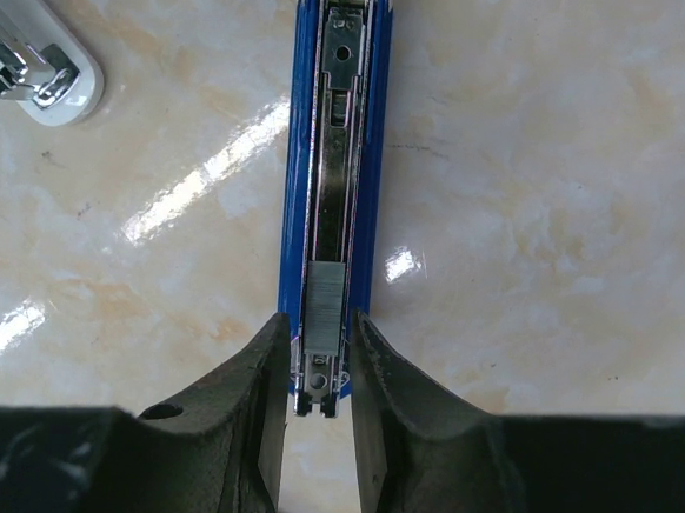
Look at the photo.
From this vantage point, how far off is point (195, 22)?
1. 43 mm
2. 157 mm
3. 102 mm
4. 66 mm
2
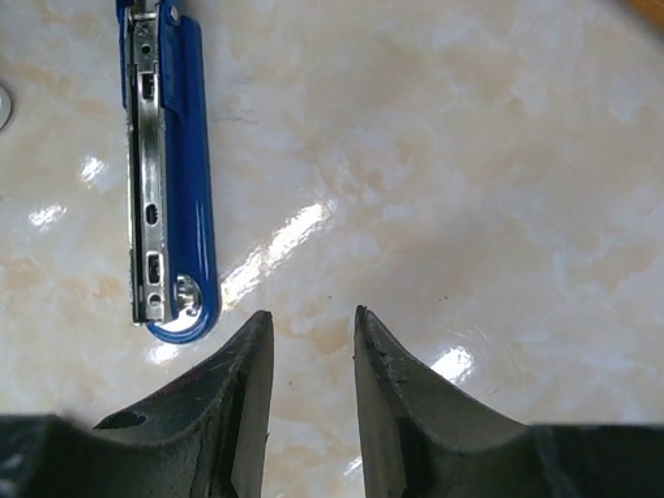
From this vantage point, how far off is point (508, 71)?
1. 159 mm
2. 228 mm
2
